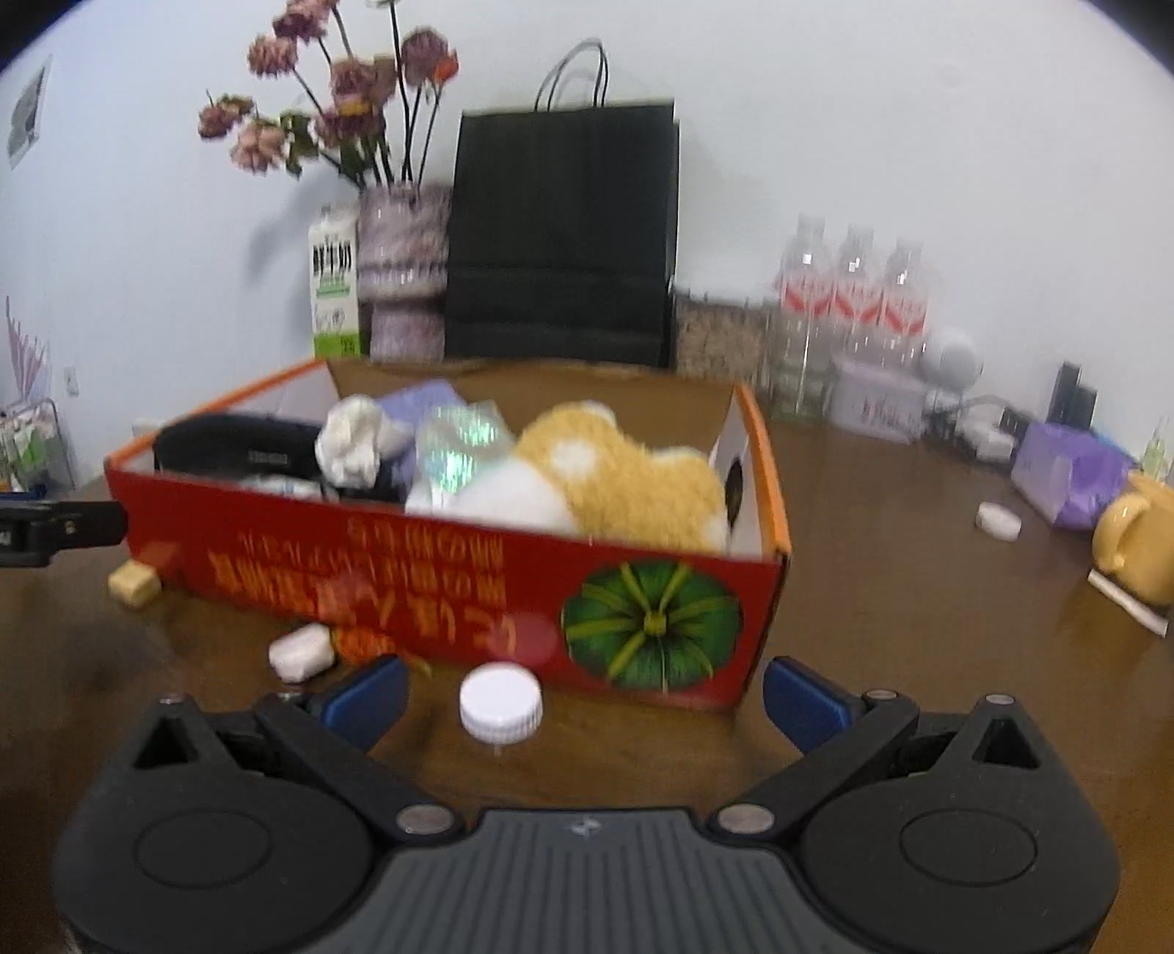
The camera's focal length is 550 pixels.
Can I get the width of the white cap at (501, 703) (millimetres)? 30mm.
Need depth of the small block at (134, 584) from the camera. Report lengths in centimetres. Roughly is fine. 22cm.
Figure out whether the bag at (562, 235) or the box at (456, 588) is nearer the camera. The box.
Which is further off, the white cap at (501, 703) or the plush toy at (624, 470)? The plush toy.
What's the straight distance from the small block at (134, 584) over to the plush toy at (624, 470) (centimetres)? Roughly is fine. 26cm.
